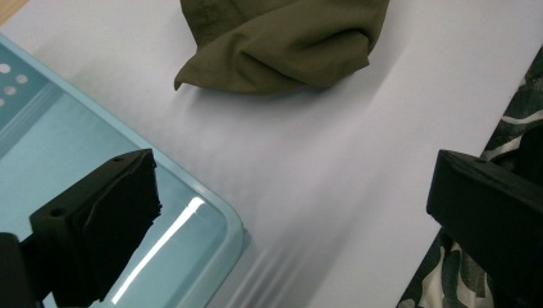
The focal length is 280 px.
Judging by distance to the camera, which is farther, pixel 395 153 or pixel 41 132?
pixel 41 132

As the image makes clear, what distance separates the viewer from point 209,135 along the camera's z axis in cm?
22.9

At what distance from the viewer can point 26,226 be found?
0.229 meters

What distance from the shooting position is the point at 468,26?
0.235 m

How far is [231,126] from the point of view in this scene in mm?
230

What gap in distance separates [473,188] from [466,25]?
23.3 cm

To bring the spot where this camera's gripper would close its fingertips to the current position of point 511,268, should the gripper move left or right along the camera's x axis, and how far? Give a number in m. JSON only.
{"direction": "right", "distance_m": 0.046}

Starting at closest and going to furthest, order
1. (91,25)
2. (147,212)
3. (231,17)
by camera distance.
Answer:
1. (147,212)
2. (231,17)
3. (91,25)

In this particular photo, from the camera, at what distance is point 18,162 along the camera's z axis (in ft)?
0.822

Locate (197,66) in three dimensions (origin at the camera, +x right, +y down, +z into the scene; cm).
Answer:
(-5.4, -6.5, 20.6)

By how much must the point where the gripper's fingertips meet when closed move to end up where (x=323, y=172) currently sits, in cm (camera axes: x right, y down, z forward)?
(2.9, 0.8, 9.5)

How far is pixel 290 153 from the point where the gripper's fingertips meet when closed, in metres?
0.104

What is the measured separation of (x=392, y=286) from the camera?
17.7 centimetres

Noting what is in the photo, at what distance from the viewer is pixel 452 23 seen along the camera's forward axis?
0.782ft

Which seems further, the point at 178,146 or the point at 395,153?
the point at 178,146

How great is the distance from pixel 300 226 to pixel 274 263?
0.101 ft

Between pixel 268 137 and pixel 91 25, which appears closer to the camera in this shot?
pixel 268 137

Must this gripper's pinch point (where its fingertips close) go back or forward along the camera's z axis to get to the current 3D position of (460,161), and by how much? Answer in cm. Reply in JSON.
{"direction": "back", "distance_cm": 3.2}

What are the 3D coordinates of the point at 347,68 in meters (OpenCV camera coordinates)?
(0.057, -0.062, 0.203)

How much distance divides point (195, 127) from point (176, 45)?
0.307 ft

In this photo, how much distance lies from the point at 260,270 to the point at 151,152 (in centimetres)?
13.2

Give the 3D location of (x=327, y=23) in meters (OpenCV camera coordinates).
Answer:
(0.038, -0.086, 0.184)

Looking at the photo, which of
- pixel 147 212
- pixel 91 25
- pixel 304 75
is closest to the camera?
pixel 147 212

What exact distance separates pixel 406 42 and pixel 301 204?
16.7 cm

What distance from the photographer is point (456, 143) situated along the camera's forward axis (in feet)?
0.667

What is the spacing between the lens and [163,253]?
0.207 metres

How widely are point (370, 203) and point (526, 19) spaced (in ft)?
0.681
